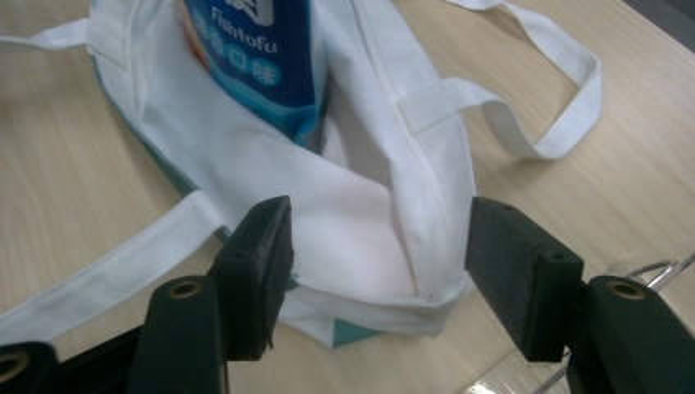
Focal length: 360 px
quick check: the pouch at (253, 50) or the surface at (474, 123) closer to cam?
The pouch at (253, 50).

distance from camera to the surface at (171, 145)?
About 23.4 cm.

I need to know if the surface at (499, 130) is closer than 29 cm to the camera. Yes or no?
Yes.

